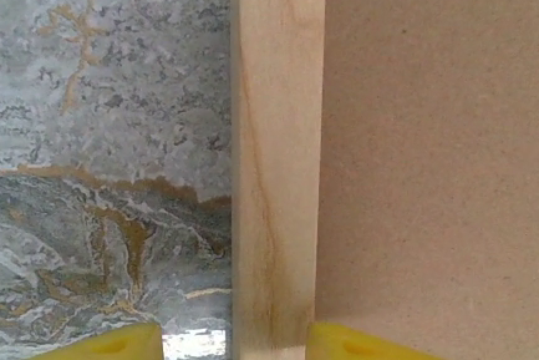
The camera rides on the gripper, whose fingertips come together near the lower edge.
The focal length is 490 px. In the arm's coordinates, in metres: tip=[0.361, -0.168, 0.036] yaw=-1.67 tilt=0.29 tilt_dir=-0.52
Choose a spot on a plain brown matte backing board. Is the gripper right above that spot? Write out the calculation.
Plain brown matte backing board: at (468, 214)
Spot straight below the gripper: (230, 331)
Offset right in the image ≈ 0.054 m
Offset up in the image ≈ 0.020 m
Image right, in the arm's axes = (cos(yaw), sin(yaw)) = (cos(-1.67), sin(-1.67)) = (-0.099, -0.995)
Image up, in the arm's axes = (-sin(yaw), cos(yaw)) = (0.995, -0.099)
Move = offset right · image right + offset up · image up = 0.054 · (-0.099, -0.995) + 0.020 · (0.995, -0.099) = (0.015, -0.056) m
Target = tip + move = (0.361, -0.168) + (0.015, -0.056) = (0.376, -0.224) m
Distance to move = √(0.015² + (-0.056)²) = 0.058 m
Lined up (within 0.02 m)? 0.058 ≥ 0.02, so no
